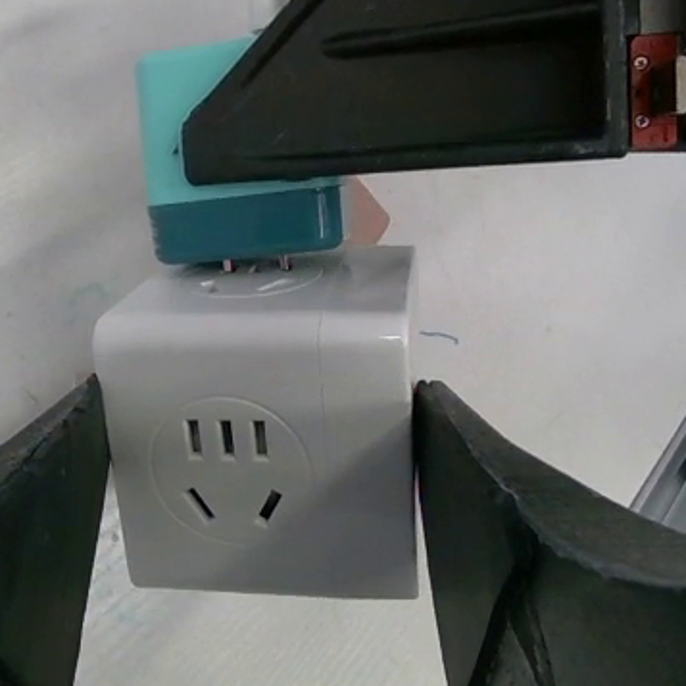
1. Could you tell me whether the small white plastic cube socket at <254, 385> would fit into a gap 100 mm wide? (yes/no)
yes
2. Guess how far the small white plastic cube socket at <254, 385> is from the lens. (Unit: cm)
around 13.2 cm
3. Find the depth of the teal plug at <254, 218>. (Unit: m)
around 0.151 m
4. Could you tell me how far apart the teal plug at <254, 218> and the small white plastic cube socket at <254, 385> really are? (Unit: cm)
around 3.6 cm
